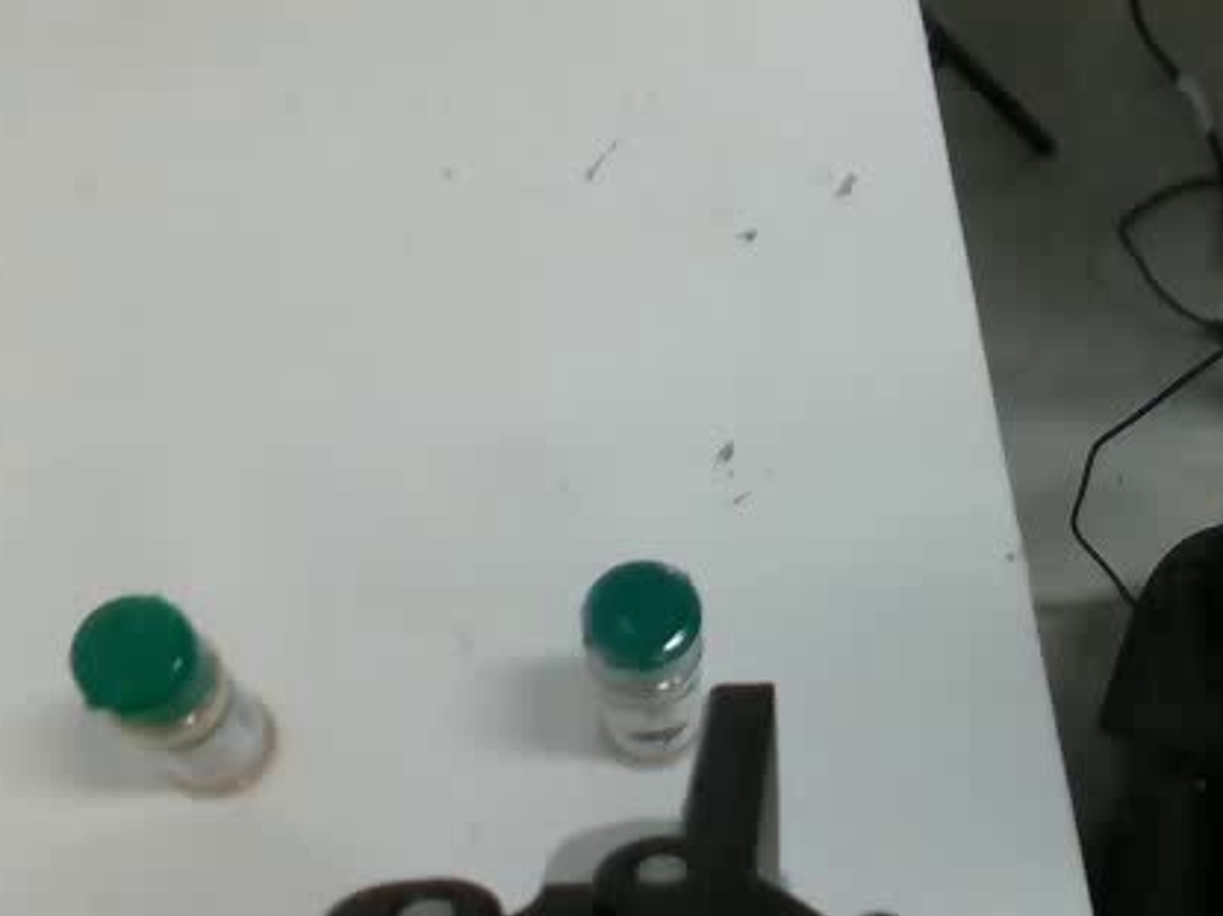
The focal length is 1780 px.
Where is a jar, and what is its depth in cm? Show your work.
Position in the image: (145, 670)
Edges: (130, 737), (213, 654)
Size in pixels = √((213 - 130)² + (737 - 654)²) = 117 px
Actual size ≈ 3.7 cm
Depth = focal length · actual size / size in pixels = 1780 · 3.7 / 117 = 56.3 cm
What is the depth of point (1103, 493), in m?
1.326
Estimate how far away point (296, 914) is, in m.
0.611
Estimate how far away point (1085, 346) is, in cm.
137.3
